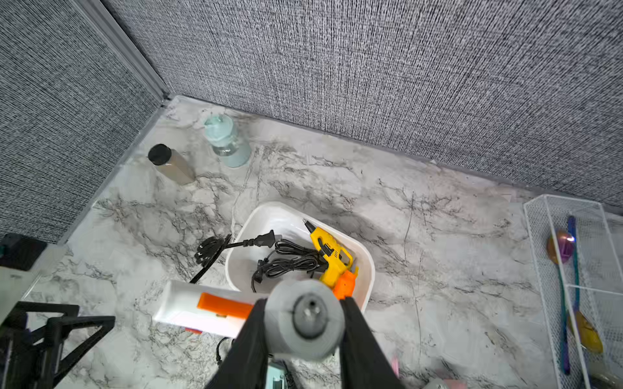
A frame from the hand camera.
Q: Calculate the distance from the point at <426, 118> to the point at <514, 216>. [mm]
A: 251 millimeters
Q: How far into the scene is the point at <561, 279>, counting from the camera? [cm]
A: 37.6 centimeters
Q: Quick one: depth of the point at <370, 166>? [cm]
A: 50.8 centimeters
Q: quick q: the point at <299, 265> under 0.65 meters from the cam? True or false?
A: true
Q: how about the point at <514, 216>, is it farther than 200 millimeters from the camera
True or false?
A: true
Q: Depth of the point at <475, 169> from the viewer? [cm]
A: 47.0 centimeters
